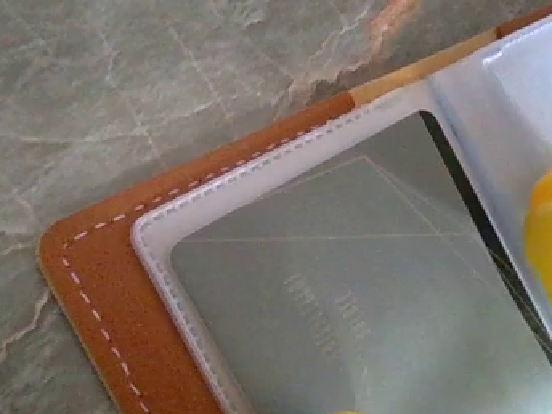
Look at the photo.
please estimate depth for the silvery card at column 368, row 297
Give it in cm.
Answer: 10.8 centimeters
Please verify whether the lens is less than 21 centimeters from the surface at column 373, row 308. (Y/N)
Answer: Y
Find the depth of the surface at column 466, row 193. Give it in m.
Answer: 0.121 meters
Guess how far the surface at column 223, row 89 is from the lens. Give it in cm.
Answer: 11.2 centimeters
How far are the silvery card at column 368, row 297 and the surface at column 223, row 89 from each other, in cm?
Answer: 4.4 centimeters
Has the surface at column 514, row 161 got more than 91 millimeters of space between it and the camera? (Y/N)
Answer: Y
